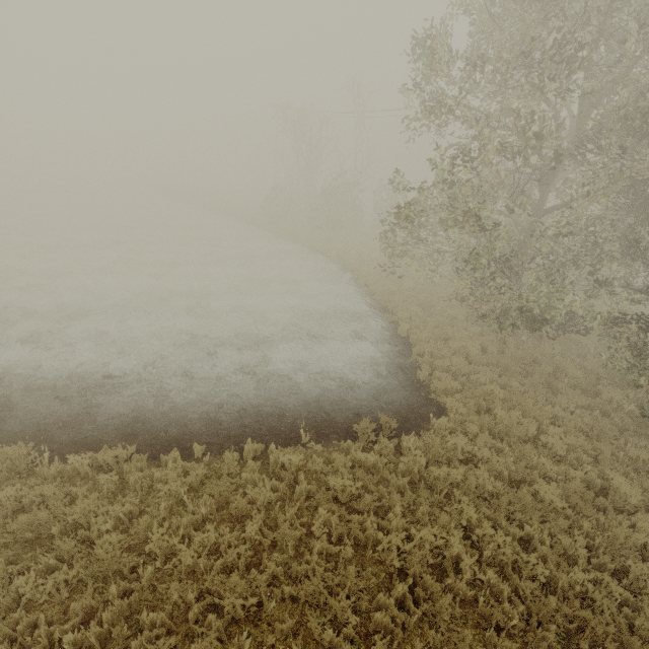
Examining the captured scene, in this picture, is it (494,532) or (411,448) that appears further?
(411,448)

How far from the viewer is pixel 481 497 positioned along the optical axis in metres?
7.05

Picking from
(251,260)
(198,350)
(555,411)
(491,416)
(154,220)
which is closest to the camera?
(491,416)

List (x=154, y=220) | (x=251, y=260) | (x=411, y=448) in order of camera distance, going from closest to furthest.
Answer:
(x=411, y=448), (x=251, y=260), (x=154, y=220)

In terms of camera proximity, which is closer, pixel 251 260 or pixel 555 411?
pixel 555 411

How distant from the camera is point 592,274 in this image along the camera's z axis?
1046cm

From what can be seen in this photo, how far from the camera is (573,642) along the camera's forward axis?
480 centimetres

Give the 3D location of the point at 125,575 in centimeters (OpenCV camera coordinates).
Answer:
(-311, 392, 507)

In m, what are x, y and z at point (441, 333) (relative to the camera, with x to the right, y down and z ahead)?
(4.77, 0.35, 13.22)

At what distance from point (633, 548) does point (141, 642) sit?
8.22 meters

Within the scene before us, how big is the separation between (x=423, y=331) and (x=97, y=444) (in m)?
11.4

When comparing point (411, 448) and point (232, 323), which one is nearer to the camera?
point (411, 448)

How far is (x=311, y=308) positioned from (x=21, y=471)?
1144cm

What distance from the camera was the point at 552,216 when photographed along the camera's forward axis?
17141 mm

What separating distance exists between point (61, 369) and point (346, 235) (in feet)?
76.2

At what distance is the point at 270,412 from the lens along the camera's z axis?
8.75m

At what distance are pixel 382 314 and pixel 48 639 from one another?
13764 millimetres

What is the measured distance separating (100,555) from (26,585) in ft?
3.54

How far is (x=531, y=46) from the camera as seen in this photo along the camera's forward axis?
7461 millimetres

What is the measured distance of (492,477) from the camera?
6863 millimetres

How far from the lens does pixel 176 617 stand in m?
4.69

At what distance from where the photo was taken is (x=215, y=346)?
11.6 meters
